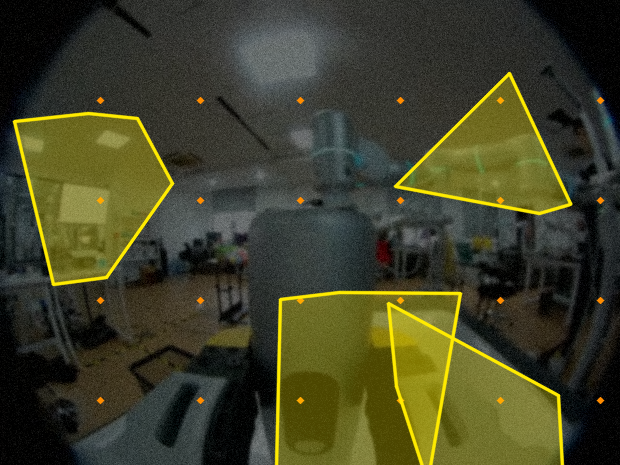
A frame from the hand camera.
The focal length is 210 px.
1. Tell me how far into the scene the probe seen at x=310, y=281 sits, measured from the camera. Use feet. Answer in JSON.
{"result_ft": 0.2}
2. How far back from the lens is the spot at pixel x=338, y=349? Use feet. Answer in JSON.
{"result_ft": 0.2}
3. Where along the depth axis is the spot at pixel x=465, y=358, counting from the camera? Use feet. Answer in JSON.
{"result_ft": 0.9}
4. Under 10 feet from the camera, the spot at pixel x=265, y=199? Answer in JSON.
{"result": false}
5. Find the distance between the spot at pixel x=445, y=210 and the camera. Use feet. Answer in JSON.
{"result_ft": 14.8}
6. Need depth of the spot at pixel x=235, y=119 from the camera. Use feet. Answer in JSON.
{"result_ft": 7.7}
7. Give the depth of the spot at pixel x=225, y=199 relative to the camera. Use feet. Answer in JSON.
{"result_ft": 17.3}
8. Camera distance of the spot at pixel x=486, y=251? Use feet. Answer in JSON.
{"result_ft": 10.8}
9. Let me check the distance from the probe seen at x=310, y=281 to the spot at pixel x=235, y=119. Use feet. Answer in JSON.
{"result_ft": 9.9}
